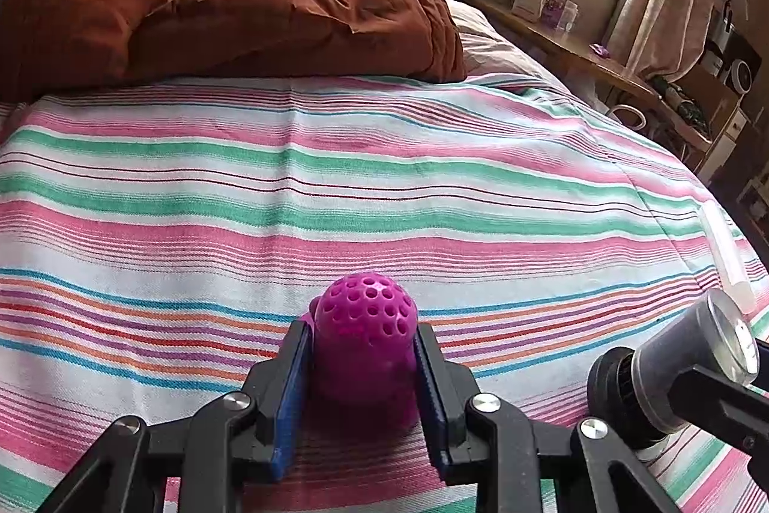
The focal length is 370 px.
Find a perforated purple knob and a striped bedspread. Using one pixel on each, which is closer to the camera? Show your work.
Perforated purple knob: pixel (366, 319), depth ≈ 9.4 cm
Striped bedspread: pixel (143, 238), depth ≈ 13.9 cm
Compare the depths: 9.4 < 13.9
Closer: perforated purple knob
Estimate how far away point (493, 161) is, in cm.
24.3
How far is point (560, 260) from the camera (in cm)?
19.1
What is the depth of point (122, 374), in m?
0.098
